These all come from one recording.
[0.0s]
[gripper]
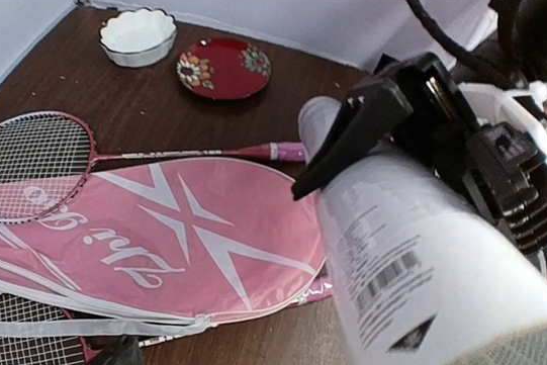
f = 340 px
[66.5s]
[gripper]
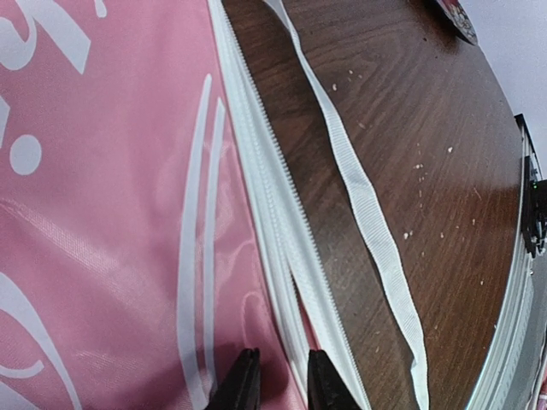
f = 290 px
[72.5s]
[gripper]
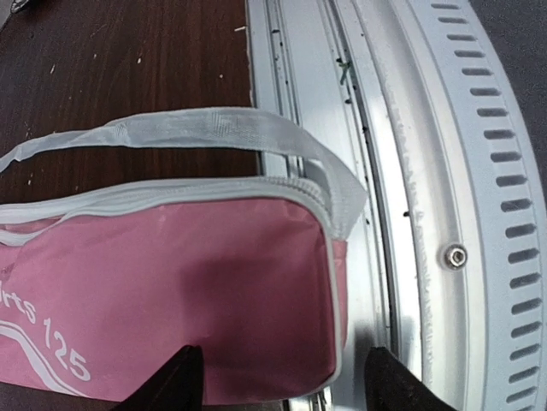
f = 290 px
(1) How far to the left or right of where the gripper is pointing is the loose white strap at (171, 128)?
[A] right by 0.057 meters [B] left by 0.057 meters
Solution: B
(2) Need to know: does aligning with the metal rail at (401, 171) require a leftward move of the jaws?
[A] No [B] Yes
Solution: A
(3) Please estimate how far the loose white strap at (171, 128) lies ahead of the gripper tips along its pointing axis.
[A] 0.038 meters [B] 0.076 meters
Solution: B
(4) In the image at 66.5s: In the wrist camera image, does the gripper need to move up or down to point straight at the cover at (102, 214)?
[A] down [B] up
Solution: B
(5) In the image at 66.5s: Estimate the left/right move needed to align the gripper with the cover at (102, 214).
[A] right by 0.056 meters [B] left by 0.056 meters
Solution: B
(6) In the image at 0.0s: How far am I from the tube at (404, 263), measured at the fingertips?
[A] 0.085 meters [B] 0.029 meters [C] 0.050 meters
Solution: C
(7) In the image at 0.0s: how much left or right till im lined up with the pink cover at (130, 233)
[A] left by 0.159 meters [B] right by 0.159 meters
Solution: A
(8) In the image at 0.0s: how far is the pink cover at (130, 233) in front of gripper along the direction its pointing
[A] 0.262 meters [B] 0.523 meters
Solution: A
